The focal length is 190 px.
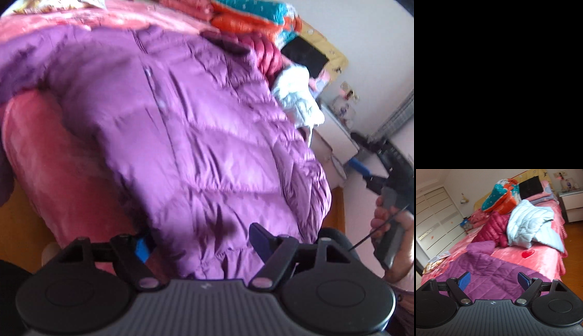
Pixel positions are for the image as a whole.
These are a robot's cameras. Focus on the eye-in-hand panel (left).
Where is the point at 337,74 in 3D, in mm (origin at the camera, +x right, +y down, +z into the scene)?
(1152, -941, 1200)

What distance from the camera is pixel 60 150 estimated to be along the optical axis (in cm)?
17.4

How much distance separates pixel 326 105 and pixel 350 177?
0.702 m

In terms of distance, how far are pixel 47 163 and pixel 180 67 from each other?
0.304 m

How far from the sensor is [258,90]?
402 millimetres

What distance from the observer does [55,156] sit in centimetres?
17.1

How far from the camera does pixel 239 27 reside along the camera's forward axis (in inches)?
41.82

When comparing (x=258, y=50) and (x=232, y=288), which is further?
(x=258, y=50)

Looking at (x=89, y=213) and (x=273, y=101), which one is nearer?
(x=89, y=213)

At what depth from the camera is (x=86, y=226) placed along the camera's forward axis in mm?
165

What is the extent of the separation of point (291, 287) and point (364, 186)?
5.725 ft

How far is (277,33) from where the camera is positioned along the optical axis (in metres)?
0.987

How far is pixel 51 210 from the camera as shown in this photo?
0.169 metres

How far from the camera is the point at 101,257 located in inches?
3.30

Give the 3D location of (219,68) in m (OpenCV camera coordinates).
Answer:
(0.031, -0.266, 0.397)

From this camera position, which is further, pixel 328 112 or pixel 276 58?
pixel 328 112

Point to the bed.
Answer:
(39, 160)

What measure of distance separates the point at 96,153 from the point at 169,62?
0.881 ft
